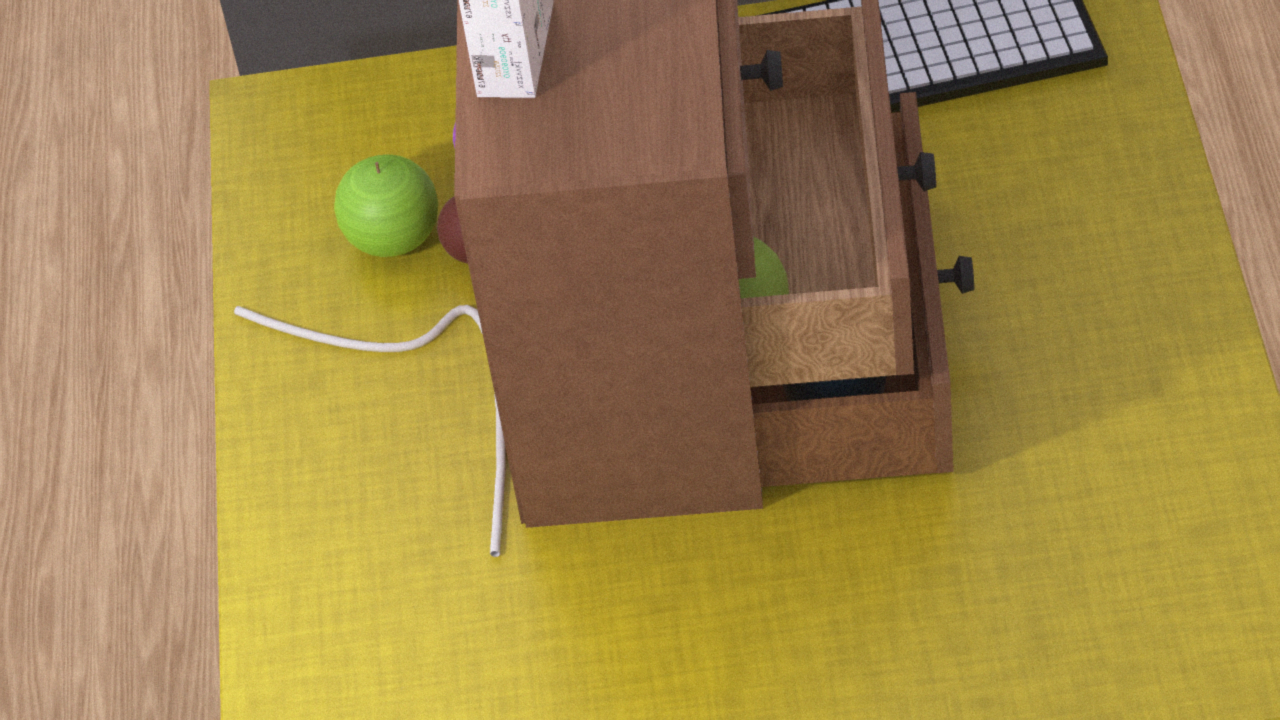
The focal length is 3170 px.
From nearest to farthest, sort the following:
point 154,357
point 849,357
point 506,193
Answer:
point 506,193 → point 849,357 → point 154,357

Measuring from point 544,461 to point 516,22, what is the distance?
348 millimetres

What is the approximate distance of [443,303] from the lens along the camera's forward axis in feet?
7.92

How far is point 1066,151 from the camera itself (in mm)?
2456

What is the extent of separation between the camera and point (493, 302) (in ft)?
6.84

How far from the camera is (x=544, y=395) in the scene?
215.7 centimetres

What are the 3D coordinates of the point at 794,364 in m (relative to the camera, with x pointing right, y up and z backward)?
(0.105, -0.003, -2.160)

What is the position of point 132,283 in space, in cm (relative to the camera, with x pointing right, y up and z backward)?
(-55.8, 8.4, -348.9)

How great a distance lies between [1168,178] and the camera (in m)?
2.43

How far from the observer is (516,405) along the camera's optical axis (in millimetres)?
2164

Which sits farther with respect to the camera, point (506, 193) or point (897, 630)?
point (897, 630)

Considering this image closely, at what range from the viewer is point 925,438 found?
2.22 metres

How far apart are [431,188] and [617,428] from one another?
331 mm

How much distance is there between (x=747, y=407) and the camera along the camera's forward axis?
217.2cm

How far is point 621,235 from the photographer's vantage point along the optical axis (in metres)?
2.04

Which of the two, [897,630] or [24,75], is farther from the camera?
[24,75]

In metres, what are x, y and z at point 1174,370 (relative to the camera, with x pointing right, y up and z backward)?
(0.388, -0.008, -2.304)

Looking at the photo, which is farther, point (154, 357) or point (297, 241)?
point (154, 357)

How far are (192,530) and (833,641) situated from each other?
1.23 meters

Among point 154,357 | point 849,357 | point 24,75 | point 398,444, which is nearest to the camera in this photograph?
point 849,357

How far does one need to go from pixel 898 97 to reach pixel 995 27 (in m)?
0.11

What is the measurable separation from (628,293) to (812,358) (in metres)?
0.15

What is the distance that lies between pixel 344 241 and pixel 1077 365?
578mm
